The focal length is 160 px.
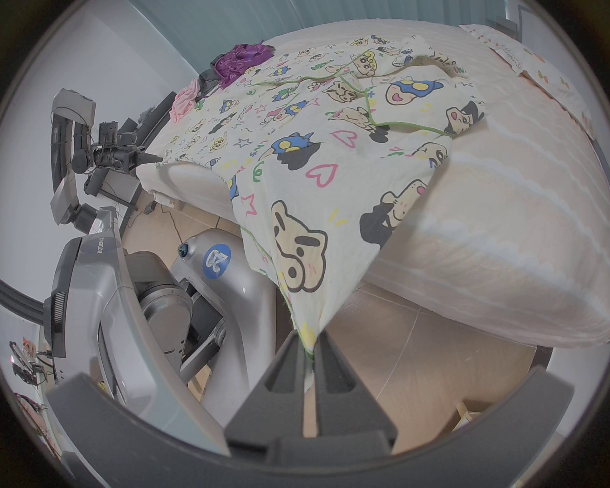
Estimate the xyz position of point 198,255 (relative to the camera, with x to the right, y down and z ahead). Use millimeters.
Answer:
(-297, 32, 413)

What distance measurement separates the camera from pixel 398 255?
0.153 metres

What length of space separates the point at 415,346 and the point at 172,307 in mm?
617

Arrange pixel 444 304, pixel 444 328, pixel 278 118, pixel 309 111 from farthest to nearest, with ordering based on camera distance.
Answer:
pixel 444 328 → pixel 444 304 → pixel 278 118 → pixel 309 111

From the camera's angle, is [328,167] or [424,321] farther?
[424,321]

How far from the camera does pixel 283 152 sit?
0.123 metres

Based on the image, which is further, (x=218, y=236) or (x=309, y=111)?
(x=218, y=236)

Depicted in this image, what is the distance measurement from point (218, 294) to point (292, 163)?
357mm

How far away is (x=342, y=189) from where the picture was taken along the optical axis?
0.097m

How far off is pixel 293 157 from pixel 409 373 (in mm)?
620

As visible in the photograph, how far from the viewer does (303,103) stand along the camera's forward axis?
0.527ft

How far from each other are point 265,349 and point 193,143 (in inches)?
18.45

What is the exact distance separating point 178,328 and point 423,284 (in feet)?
1.343

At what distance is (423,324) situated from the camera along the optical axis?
15.78 inches

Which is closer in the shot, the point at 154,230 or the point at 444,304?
the point at 444,304

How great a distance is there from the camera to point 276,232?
0.347 ft

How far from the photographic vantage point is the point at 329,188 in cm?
9.9

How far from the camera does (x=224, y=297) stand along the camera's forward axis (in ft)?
1.140

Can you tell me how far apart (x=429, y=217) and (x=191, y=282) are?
0.543 meters

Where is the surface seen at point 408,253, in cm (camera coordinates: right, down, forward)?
(9.8, 0.9, 14.1)

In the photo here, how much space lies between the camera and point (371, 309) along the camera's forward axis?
46.9 cm

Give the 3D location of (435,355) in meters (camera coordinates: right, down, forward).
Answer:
(0.398, 0.338, 0.357)

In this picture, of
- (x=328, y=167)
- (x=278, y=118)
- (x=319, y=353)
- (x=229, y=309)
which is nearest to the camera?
(x=319, y=353)
